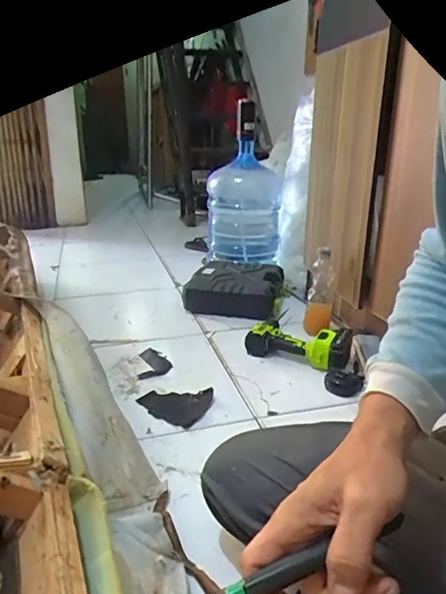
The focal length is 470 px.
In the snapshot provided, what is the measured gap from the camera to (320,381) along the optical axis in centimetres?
97.3

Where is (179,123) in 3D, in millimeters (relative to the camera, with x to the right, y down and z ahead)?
(-235, -935, 2519)

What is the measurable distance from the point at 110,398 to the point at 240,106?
1.126m

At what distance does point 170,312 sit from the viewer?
1.337 m

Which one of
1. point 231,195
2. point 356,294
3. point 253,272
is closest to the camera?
point 356,294

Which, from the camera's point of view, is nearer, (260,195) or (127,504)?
(127,504)

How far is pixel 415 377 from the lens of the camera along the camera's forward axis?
14.76 inches

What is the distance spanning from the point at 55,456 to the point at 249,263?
1.078 m

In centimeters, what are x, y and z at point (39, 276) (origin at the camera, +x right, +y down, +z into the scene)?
(-58.5, -6.5, 148.7)

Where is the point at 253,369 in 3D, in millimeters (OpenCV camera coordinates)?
(67, 160, 1027)

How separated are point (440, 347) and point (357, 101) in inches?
33.25

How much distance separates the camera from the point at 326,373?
3.236ft

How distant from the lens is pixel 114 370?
103.3cm

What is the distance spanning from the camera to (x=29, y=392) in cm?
63.0

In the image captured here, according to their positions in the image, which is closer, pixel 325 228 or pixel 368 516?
pixel 368 516

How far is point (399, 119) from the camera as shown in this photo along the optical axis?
3.098 feet

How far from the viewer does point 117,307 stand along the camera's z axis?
1350 millimetres

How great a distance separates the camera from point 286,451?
21.21 inches

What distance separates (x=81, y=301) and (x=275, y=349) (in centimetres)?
63.3

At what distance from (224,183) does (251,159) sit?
0.122 metres

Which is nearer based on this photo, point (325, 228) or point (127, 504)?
point (127, 504)

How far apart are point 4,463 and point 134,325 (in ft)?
2.552

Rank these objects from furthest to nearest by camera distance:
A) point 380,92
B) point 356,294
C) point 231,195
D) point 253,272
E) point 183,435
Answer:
point 231,195, point 253,272, point 356,294, point 380,92, point 183,435
